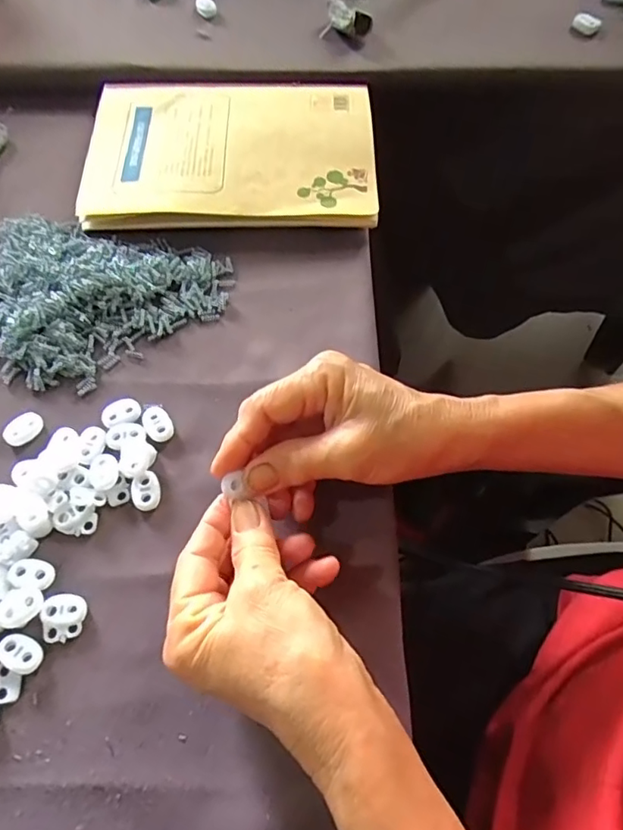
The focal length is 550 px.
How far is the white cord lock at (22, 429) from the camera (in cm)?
32.3
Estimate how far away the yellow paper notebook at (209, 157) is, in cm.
40.0
